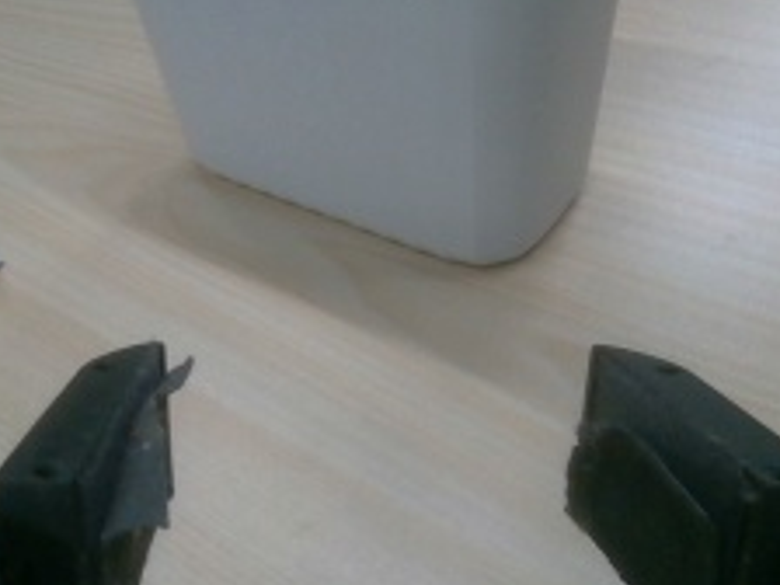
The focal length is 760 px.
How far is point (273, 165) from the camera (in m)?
0.261
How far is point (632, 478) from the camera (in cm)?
8.5
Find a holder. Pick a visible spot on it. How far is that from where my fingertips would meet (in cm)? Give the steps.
Where the fingertips would meet: at (364, 388), depth ≈ 11.2 cm
Holder: at (388, 67), depth ≈ 20.0 cm
Ahead = object depth - fingertip depth = 20.0 - 11.2 = 8.8 cm
Right of the fingertips ≈ 1.3 cm
Down from the fingertips ≈ -8.0 cm
Distance = √(ahead² + right² + down²) = √(8.8² + 1.3² + (-8.0)²) = 12.0 cm
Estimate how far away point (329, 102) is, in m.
0.223
